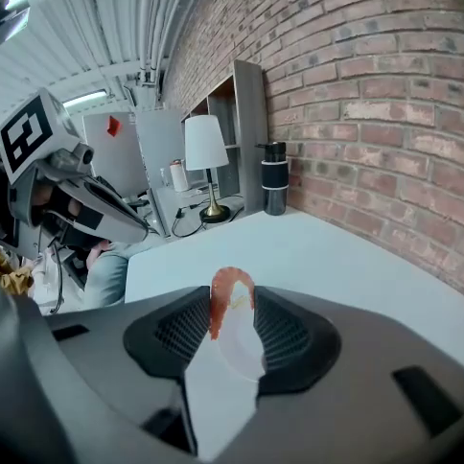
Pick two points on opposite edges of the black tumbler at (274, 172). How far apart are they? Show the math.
Real size ~ 23.9 cm
Endpoints: (271, 143), (279, 214)
Size in pixels = sqrt((279 - 271)**2 + (214 - 143)**2) = 71 px
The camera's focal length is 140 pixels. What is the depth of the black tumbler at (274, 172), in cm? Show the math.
Distance from the camera = focal length * real size / size in pixels = 140 * 23.9 / 71 = 47.1 cm
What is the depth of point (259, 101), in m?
0.46
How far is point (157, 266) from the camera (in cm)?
32.9
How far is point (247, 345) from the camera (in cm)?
16.5
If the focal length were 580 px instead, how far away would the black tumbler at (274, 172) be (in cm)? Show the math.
Distance from the camera = focal length * real size / size in pixels = 580 * 23.9 / 71 = 195.2 cm
